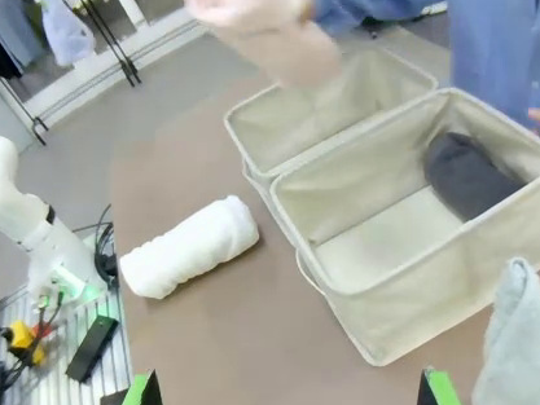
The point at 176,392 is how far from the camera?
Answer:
57.6cm
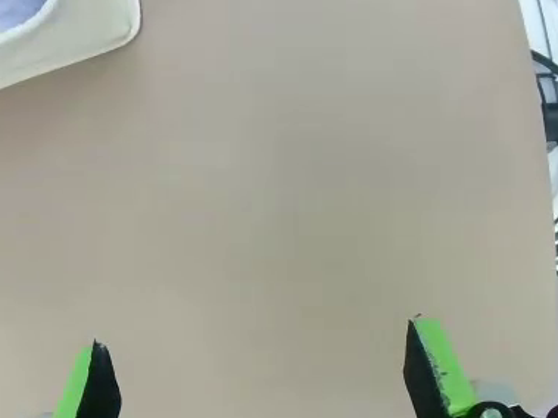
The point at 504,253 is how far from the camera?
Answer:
41.8cm
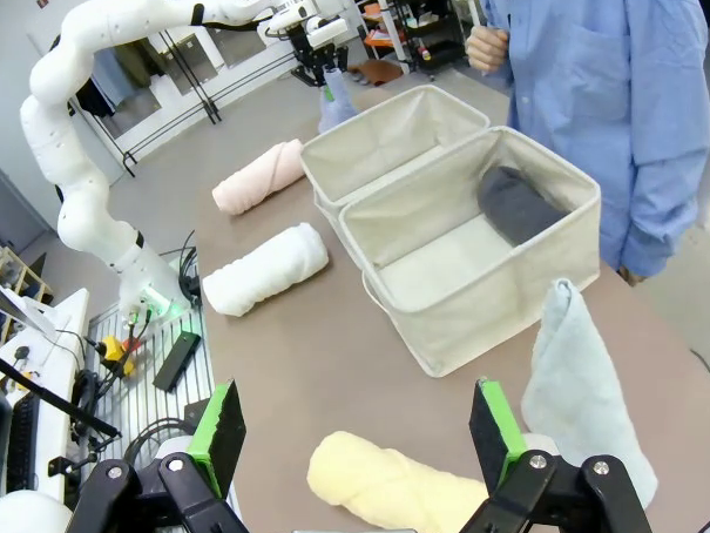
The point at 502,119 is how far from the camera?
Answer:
232.3cm
